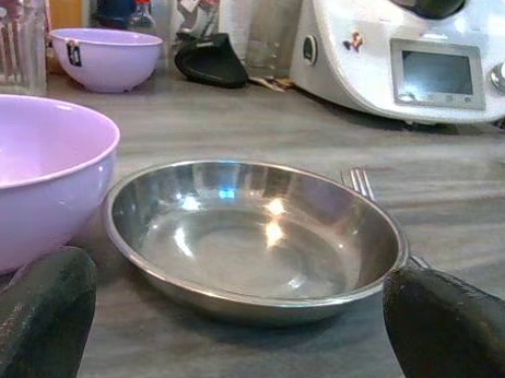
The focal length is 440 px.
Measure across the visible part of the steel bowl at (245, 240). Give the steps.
Real size ≈ 14.3 cm
Opposite edges: (105, 219), (401, 265)
Size in the image = √((401 − 105)² + (265 − 219)²) = 300 px
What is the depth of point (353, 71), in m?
0.52
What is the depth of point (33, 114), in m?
0.26
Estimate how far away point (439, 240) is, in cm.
29.6
